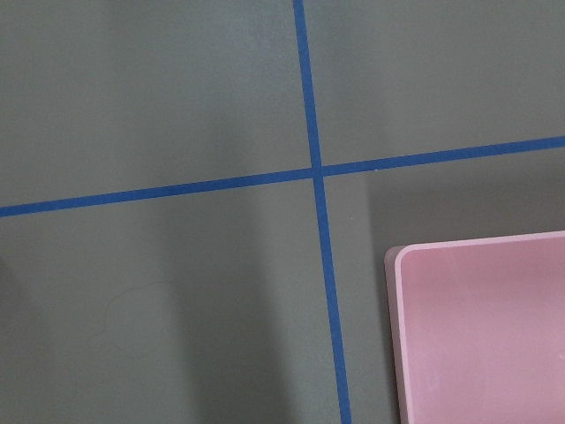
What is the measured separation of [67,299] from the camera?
0.417m

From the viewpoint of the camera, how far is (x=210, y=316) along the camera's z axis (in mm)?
407

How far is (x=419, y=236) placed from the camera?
15.54 inches

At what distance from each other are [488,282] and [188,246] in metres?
0.293

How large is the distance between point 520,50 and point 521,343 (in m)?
0.279

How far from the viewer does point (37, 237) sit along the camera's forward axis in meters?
0.419

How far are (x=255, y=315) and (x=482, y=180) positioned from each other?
0.841ft

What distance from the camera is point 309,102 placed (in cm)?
40.4

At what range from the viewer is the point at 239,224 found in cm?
40.7

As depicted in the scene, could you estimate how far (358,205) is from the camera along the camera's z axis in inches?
15.72

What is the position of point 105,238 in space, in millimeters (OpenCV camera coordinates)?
(-181, 29, 415)

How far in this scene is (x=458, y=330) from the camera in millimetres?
389

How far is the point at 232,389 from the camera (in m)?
0.404

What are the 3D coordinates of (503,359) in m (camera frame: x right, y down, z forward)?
(0.208, 0.141, 0.386)

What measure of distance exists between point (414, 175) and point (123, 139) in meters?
0.293

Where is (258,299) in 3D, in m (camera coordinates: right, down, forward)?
(-0.025, 0.087, 0.404)

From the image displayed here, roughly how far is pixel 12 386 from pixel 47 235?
0.526 ft

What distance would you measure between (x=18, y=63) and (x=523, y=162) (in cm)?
51.8

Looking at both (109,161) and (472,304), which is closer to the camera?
(472,304)
